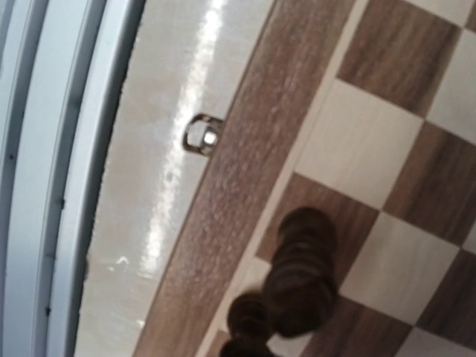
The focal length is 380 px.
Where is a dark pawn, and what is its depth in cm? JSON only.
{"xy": [300, 290], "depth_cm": 6.8}
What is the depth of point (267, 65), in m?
0.111
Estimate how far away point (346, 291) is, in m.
0.118
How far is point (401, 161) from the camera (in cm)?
10.8
